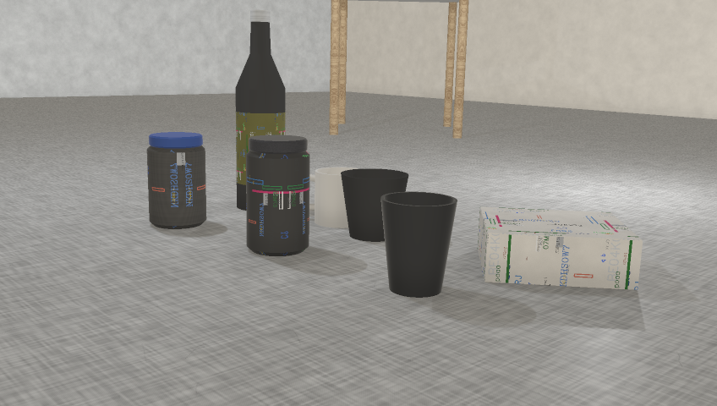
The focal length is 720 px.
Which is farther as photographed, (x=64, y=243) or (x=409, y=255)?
(x=64, y=243)

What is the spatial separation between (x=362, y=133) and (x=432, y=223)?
1.602 meters

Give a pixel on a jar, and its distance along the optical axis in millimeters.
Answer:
(177, 180), 964 millimeters

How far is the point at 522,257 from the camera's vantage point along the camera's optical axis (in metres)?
0.769

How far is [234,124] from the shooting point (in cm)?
246.1

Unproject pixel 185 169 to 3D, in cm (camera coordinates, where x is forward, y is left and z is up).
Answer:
(96.6, 23.2, 4.5)

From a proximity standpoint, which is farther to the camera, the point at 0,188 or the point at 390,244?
the point at 0,188

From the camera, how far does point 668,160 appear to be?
71.24 inches

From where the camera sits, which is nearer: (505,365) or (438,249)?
(505,365)

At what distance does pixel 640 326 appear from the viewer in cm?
66.1

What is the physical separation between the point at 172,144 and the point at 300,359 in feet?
1.576

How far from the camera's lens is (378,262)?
0.845 m

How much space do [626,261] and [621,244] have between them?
0.065ft

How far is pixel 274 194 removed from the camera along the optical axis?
0.840 metres

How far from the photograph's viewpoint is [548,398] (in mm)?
514

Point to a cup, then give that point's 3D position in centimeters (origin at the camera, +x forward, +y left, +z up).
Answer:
(417,240), at (70.6, -5.8, -3.7)

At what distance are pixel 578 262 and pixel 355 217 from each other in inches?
11.73

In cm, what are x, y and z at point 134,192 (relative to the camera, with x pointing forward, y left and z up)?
(123.4, 38.3, 1.8)

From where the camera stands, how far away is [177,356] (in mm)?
571
